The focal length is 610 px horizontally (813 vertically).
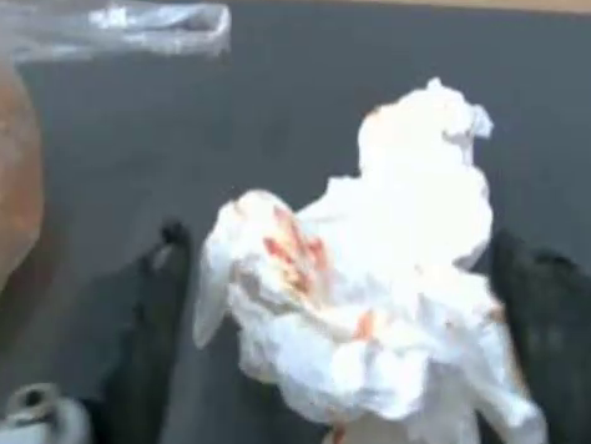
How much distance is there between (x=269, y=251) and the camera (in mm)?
105

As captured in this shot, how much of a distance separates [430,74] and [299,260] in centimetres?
10.7

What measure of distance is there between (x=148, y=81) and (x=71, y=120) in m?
0.03

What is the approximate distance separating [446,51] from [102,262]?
12.3 cm

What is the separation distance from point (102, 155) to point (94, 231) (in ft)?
0.09

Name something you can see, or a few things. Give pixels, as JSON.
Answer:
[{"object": "crumpled white tissue", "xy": [374, 298]}]

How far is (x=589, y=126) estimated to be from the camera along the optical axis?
0.17m

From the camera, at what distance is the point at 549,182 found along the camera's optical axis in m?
0.16

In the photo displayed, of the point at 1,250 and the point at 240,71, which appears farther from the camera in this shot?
the point at 240,71

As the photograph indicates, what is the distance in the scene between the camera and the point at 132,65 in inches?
8.00

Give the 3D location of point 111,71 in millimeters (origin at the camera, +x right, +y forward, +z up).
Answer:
(-60, 201, 37)

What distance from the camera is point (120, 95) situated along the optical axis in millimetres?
192

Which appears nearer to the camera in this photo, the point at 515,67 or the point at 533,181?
the point at 533,181

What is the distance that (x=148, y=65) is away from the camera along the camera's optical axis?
0.20 meters

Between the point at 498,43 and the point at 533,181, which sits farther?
the point at 498,43

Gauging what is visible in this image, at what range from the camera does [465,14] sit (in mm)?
222

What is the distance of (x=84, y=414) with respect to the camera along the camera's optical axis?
2.98 inches

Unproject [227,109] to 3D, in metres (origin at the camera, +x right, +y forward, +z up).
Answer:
(-0.020, 0.186, 0.025)
